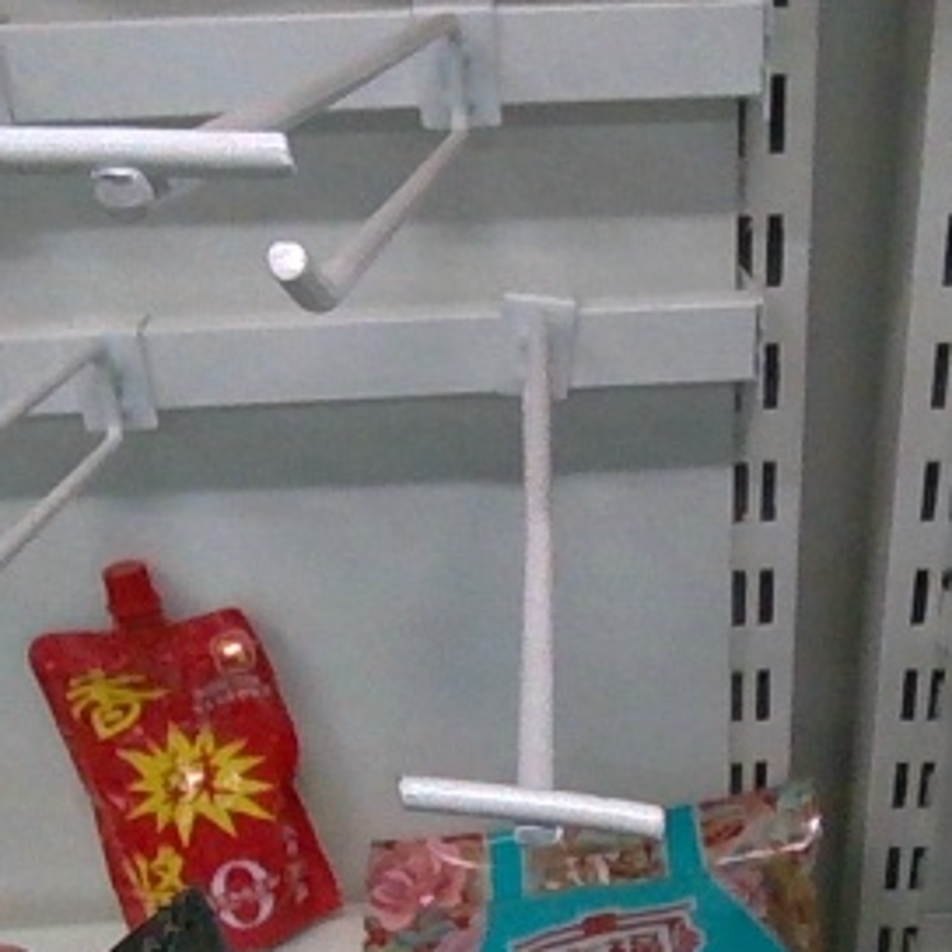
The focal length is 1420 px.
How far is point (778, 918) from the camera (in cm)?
56.3
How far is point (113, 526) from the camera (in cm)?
52.9
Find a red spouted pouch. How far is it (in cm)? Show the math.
Position in the image: (173, 715)
Edges: (90, 794), (293, 719)
Span in the image = sqrt((293 - 90)**2 + (794 - 719)**2) = 216 px
Actual span ~ 8.7 cm
Depth = focal length * actual span / span in the image = 1420 * 8.7 / 216 = 57.2 cm
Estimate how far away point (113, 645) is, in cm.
54.6
